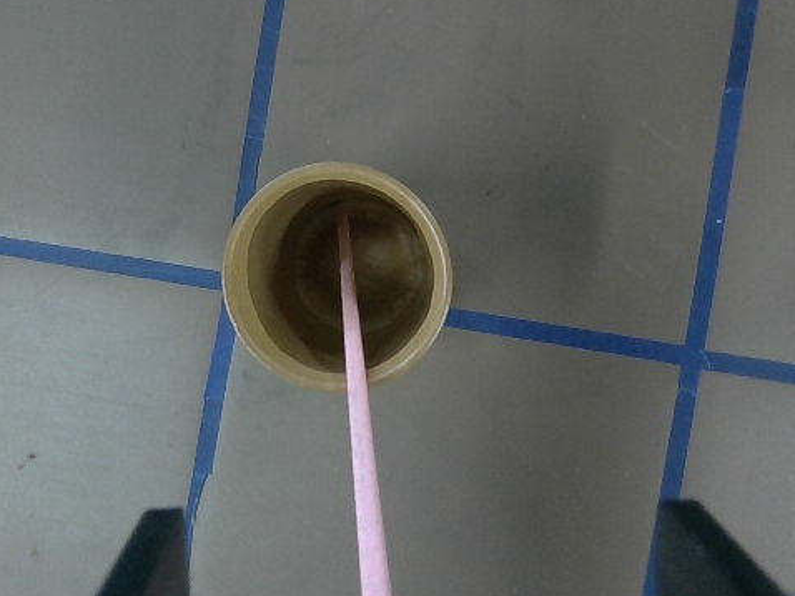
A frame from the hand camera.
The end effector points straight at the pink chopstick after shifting 0.8 cm to the left and 3.5 cm down.
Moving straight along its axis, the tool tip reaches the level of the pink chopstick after 3.7 cm.
